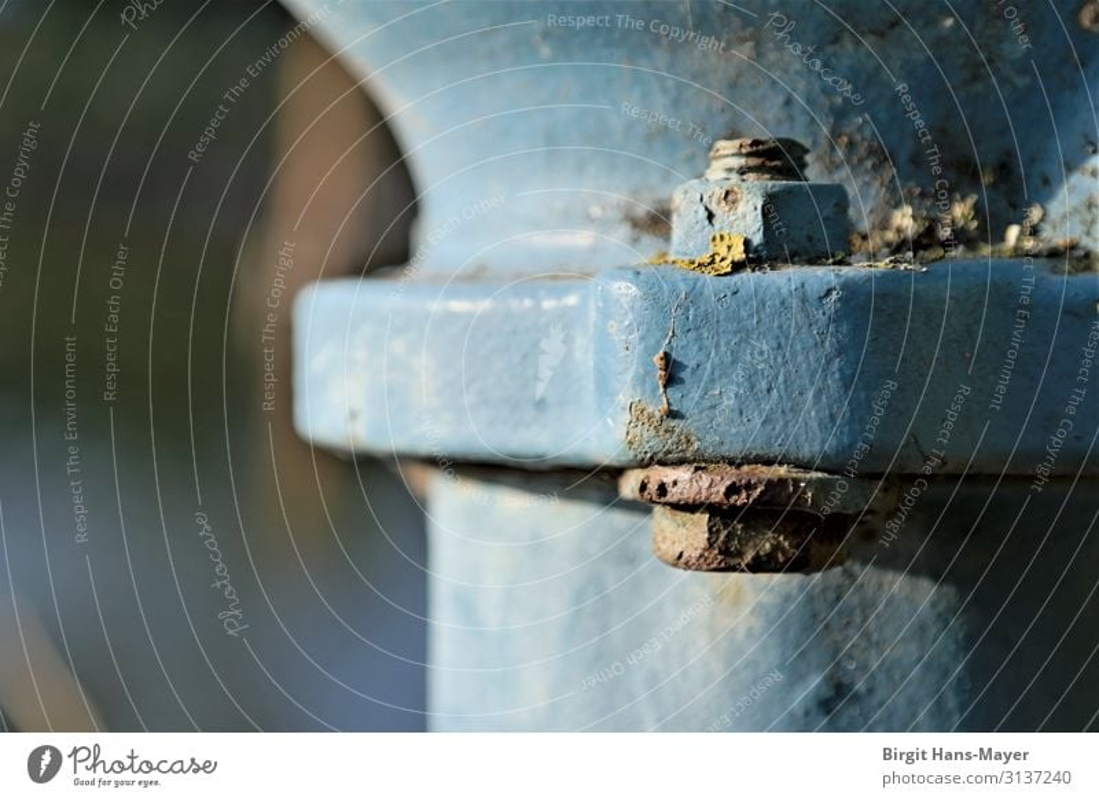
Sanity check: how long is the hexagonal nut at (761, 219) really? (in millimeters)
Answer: 25 mm
